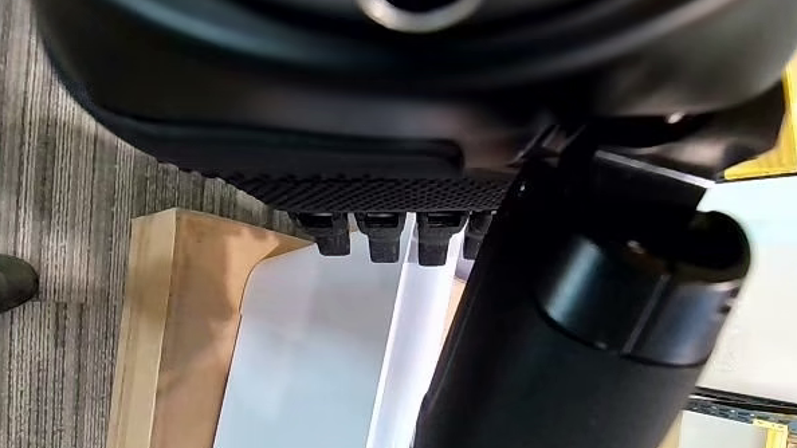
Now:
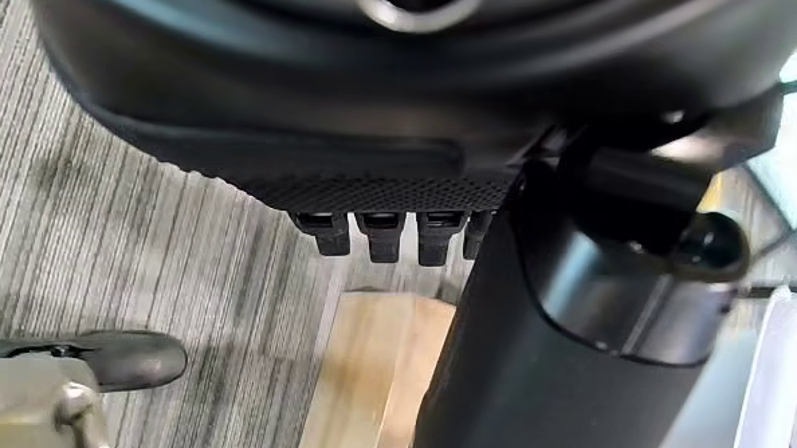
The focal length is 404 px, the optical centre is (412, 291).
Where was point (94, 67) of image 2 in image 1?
on the gripper
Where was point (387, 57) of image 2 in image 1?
on the gripper
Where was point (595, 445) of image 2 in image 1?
on the gripper
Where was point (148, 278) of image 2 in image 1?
out of view
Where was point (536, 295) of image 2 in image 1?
on the gripper
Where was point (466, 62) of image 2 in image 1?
on the gripper
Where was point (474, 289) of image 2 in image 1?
on the gripper
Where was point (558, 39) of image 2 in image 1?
on the gripper
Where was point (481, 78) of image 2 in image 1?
on the gripper
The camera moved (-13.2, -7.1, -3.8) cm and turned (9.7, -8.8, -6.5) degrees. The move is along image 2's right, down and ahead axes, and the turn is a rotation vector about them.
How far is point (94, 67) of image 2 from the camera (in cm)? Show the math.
Match in image 1: it moves with the camera, so can't triangulate
Estimated depth ~ 4.7 cm
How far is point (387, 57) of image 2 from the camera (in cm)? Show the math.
Match in image 1: it moves with the camera, so can't triangulate
Estimated depth ~ 4.4 cm
